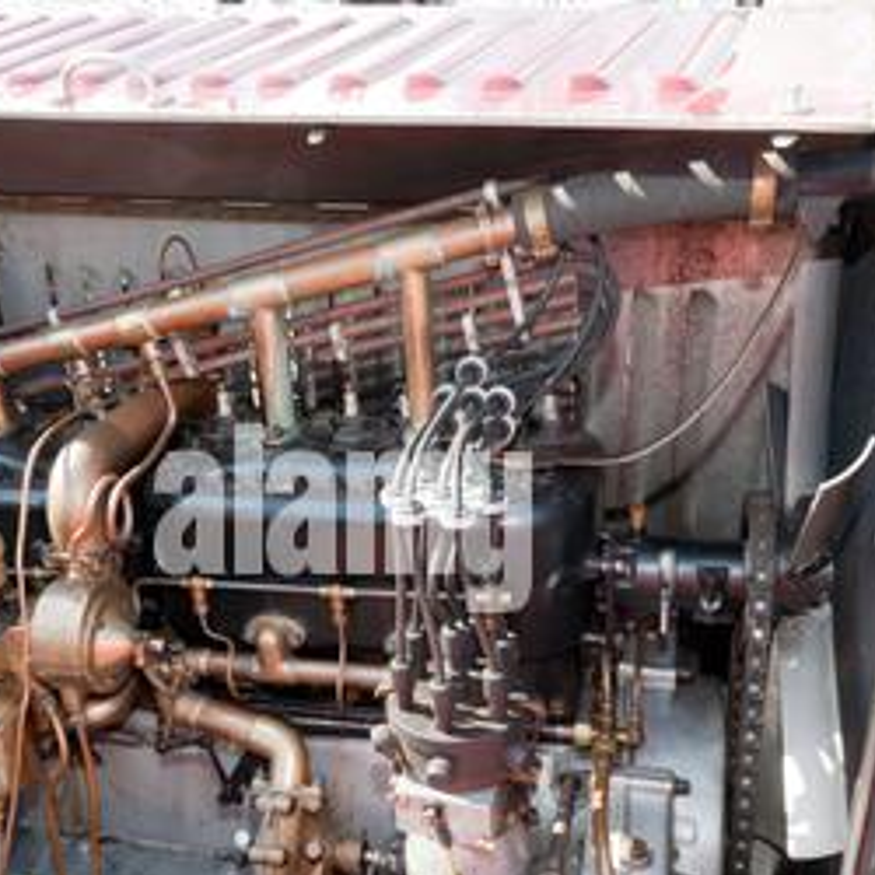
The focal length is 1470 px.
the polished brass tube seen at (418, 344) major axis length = 0.15 m
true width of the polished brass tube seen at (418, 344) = 0.03 m
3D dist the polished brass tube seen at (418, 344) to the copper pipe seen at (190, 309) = 0.24 m
